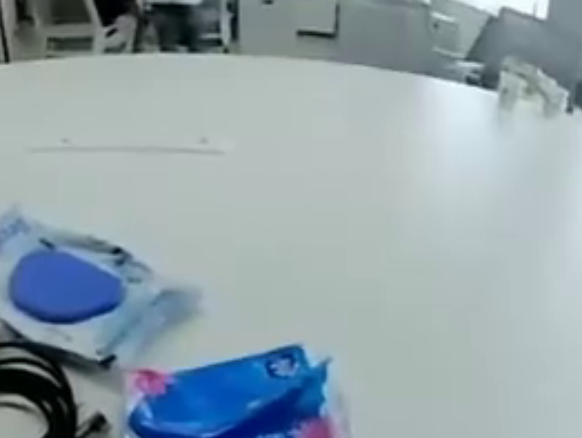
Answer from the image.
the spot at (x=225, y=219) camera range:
18.9 in
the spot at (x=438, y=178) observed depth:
25.2 in
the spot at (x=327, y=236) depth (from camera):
18.8 in
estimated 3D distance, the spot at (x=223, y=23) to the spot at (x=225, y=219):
109.7 in
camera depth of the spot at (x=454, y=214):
22.0 in
